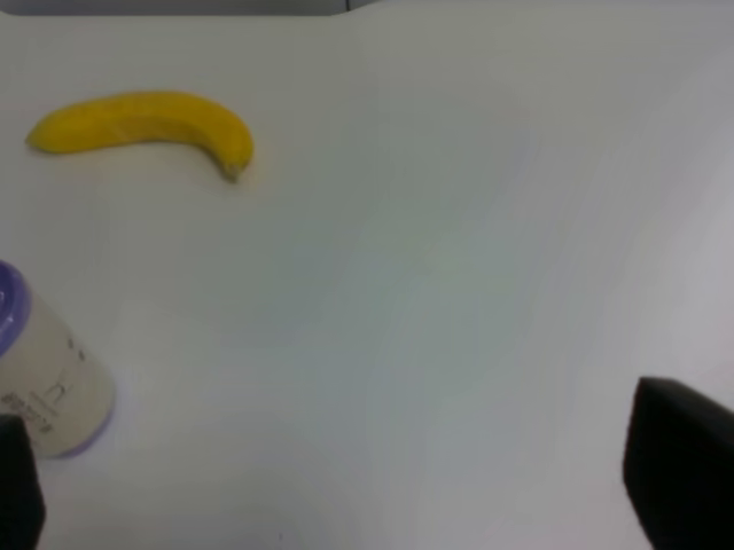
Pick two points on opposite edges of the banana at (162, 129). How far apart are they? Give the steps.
True size ~ 15.7 cm
Endpoints: (51, 113), (253, 143)
Apparent size = sqrt((253 - 51)**2 + (143 - 113)**2) = 204 px
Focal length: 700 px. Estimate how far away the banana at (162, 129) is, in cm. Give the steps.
Distance from the camera = focal length * true size / apparent size = 700 * 15.7 / 204 = 53.9 cm
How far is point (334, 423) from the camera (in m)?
0.394
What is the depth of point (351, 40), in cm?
58.4
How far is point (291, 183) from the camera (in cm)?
49.8
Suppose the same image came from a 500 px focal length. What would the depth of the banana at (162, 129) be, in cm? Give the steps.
Distance from the camera = focal length * true size / apparent size = 500 * 15.7 / 204 = 38.5 cm
